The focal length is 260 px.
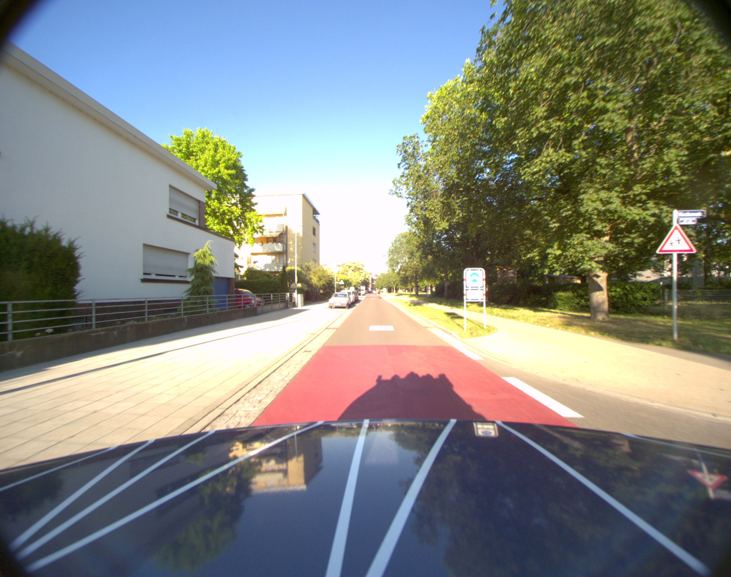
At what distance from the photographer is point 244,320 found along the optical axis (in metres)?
13.2

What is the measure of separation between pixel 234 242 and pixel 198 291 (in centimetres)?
711

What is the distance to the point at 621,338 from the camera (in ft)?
24.1

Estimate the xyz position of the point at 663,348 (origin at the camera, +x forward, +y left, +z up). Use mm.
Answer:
(6321, -7296, -1399)

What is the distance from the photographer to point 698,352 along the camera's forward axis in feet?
19.5

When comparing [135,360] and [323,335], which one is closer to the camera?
[135,360]

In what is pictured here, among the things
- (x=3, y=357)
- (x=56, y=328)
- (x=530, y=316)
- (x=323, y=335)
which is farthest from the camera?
(x=530, y=316)

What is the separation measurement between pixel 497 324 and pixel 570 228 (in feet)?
14.5

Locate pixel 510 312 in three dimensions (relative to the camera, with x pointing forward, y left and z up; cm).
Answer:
(1433, -800, -117)

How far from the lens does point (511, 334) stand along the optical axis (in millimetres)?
8835

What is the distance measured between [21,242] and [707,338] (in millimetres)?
16635

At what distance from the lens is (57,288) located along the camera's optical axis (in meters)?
5.76

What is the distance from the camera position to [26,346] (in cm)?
532

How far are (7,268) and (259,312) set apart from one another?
10.8 metres

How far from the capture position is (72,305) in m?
6.19

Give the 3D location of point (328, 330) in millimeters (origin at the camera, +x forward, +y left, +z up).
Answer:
(11512, 1707, -1748)

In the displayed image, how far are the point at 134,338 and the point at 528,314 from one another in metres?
15.8

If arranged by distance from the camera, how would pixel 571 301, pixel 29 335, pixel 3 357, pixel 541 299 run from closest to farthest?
pixel 3 357
pixel 29 335
pixel 571 301
pixel 541 299

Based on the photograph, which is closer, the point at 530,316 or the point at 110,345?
the point at 110,345

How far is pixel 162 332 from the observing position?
8.00 meters

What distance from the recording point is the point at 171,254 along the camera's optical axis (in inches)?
489

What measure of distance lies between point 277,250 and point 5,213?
29377 millimetres

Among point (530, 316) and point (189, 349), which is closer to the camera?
point (189, 349)
